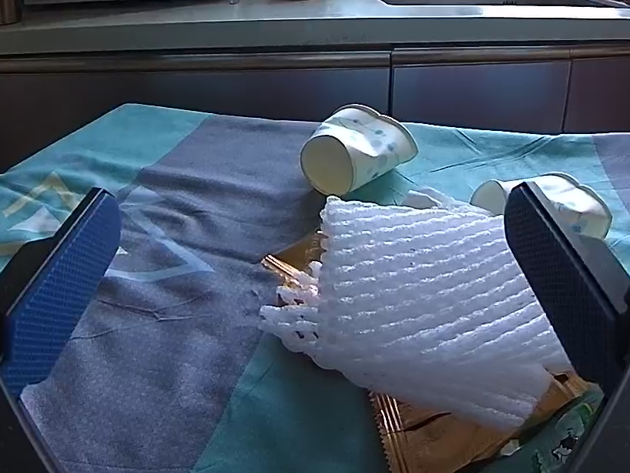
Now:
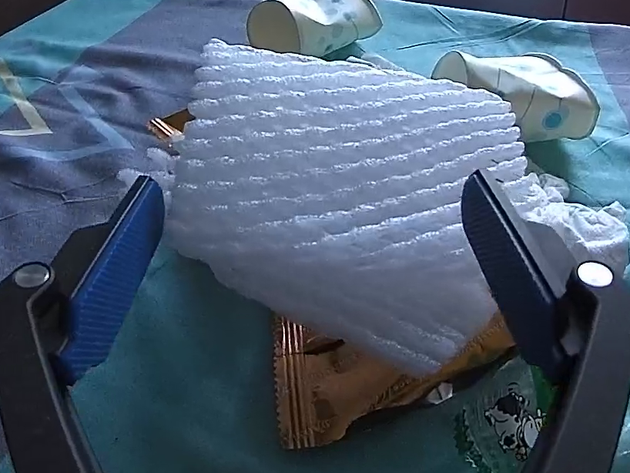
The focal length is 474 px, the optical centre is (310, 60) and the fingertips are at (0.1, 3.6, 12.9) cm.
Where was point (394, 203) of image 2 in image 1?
[481, 314]
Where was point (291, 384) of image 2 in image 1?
[398, 454]
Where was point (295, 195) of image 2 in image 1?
[416, 316]
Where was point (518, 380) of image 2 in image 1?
[573, 426]
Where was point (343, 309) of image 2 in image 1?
[451, 392]
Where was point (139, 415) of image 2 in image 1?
out of view
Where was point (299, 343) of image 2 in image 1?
[398, 423]
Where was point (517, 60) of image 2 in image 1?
[540, 181]
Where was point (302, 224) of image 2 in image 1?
[425, 336]
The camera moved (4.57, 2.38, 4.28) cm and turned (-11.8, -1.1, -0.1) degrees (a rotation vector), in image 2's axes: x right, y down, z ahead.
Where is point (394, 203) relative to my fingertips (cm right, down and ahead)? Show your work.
Match in image 1: (481, 314)
Lens distortion: too large to triangulate
Depth by eye ≈ 12.6 cm
Right of the camera ≈ 2.3 cm
Down from the camera ≈ 4.0 cm
From the fingertips = (right, down, depth) - fingertips = (2.3, 4.0, 12.6) - (0.1, 3.6, 12.9) = (2.2, 0.4, -0.3) cm
Is that point where the fingertips would close? maybe
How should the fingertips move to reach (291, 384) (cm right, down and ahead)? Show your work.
Match in image 1: (398, 454)
Lens distortion: too large to triangulate
Depth by eye ≈ 13.2 cm
Right of the camera ≈ -0.6 cm
Down from the camera ≈ 10.9 cm
From the fingertips = (right, down, depth) - fingertips = (-0.6, 10.9, 13.2) - (0.1, 3.6, 12.9) = (-0.7, 7.3, 0.3) cm
Is that point where the fingertips would close? no
